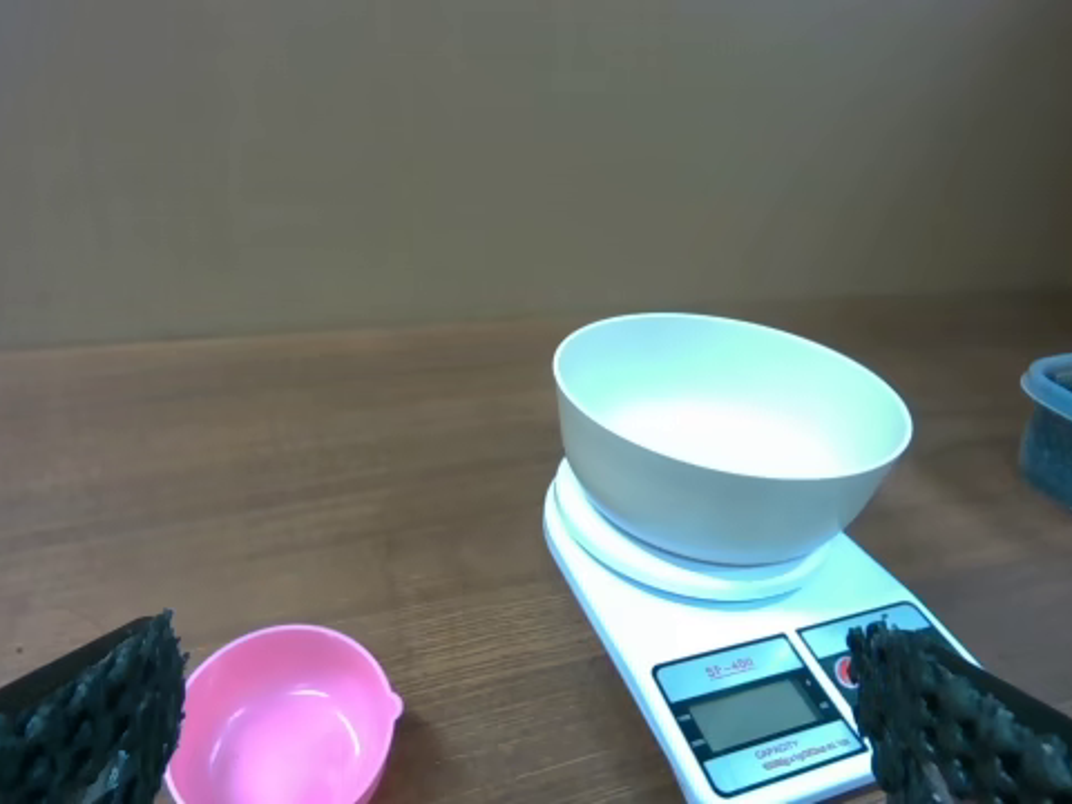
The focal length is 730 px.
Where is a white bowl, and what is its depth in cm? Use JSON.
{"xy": [735, 427], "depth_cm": 42.1}
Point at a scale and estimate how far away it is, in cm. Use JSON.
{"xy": [724, 635], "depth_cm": 31.1}
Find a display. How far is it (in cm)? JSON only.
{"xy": [764, 711], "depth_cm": 28.3}
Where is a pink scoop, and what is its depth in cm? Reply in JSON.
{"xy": [293, 702], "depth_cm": 27.2}
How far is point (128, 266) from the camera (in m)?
0.54
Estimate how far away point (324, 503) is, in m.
0.41
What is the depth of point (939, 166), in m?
0.76
